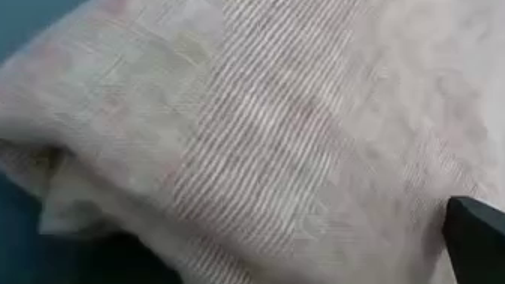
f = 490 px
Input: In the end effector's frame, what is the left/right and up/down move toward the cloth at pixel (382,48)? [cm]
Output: Move 1.4 cm to the right and 3.7 cm up.
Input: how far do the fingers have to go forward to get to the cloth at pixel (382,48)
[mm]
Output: Roughly 13 mm ahead of the tips.
